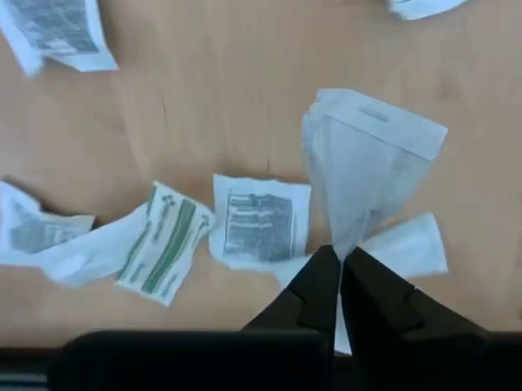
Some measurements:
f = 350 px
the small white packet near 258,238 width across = 5 cm
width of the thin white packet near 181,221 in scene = 3 cm
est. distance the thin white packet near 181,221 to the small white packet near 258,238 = 4 cm
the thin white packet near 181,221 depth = 19 cm
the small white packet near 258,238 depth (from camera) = 19 cm
